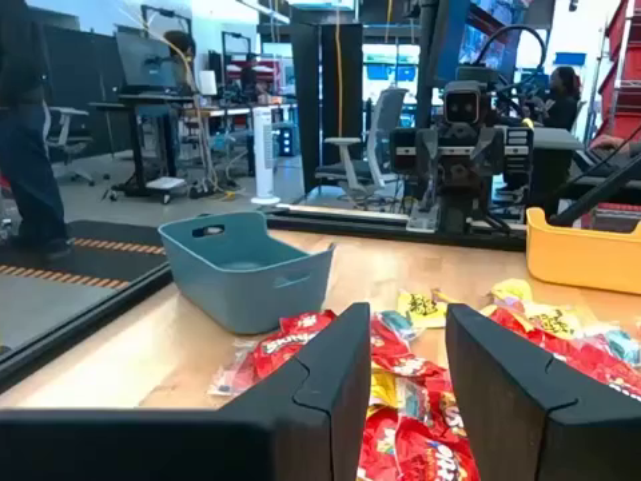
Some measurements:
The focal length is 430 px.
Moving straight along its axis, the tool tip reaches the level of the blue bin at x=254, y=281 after 28.0 cm.
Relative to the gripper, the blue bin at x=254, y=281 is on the left.
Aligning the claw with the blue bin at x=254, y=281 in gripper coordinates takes 12.9 cm left and 11.8 cm down.
